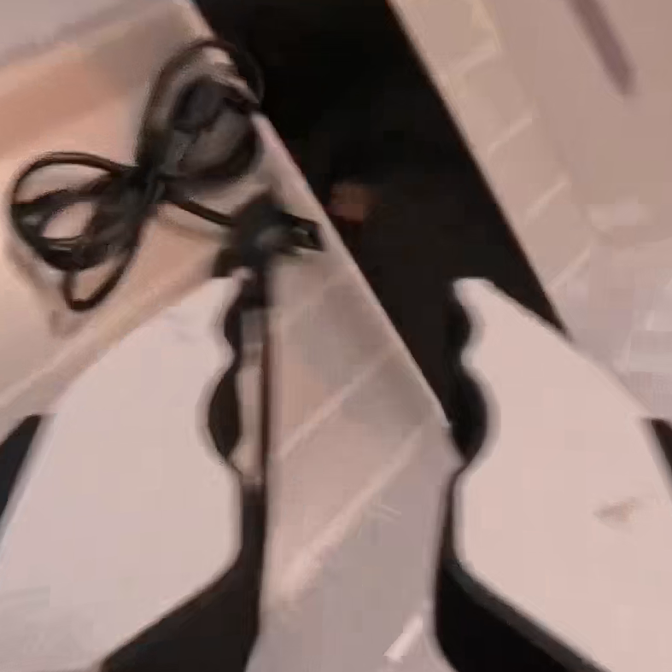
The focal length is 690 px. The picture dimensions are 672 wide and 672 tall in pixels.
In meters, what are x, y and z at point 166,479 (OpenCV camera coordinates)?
(-0.020, 0.017, 0.083)

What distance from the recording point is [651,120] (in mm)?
280

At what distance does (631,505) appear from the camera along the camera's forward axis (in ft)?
0.260

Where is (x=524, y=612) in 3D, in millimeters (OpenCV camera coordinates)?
(19, 27, 68)

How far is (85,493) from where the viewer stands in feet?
0.268

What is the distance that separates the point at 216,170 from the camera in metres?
0.215

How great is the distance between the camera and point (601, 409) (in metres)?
0.094

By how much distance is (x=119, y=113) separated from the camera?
206 millimetres

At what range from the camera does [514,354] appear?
105 millimetres

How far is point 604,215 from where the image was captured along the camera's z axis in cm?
31.7
